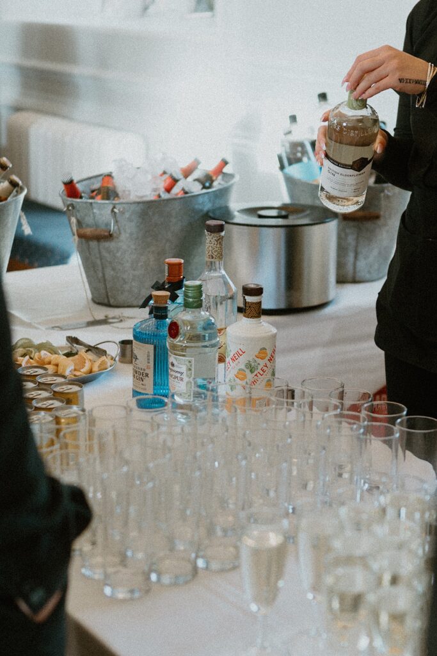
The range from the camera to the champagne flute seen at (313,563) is 1.70 m.
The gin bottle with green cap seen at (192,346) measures 0.09 m across.
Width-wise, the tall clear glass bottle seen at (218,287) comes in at 0.06 m.
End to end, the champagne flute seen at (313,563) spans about 0.21 m.
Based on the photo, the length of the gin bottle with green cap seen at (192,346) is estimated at 0.22 m.
